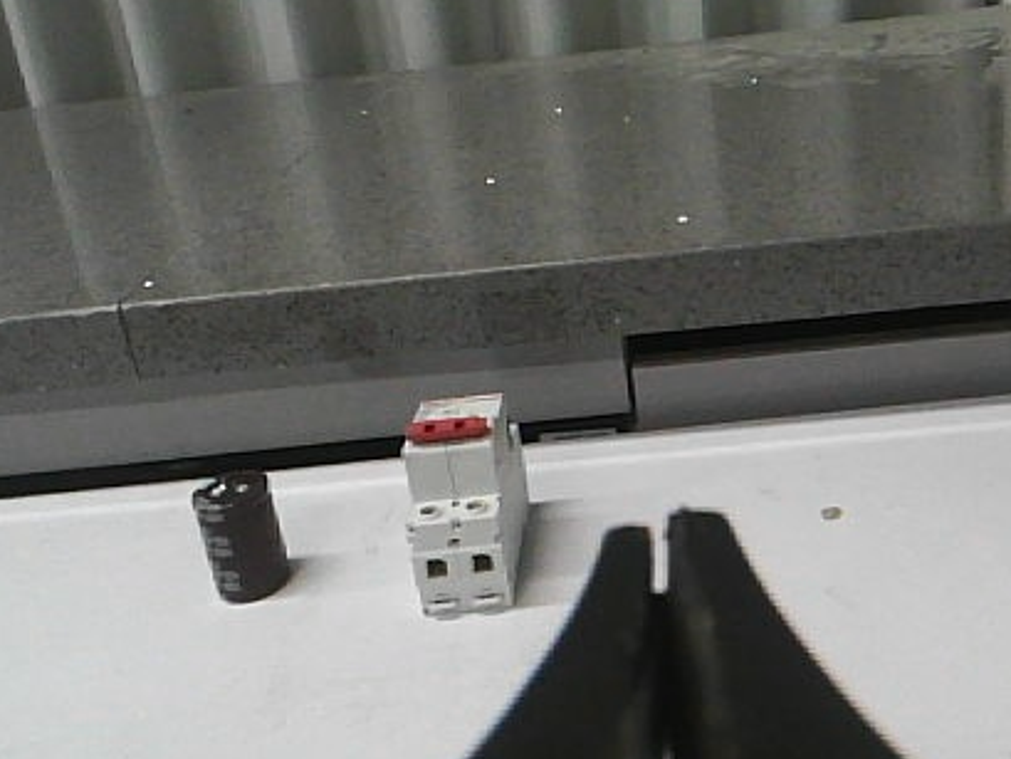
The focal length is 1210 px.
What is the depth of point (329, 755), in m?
0.408
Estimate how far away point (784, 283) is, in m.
0.553
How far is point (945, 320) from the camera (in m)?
0.592
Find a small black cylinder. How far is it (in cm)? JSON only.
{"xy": [236, 517], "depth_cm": 48.4}
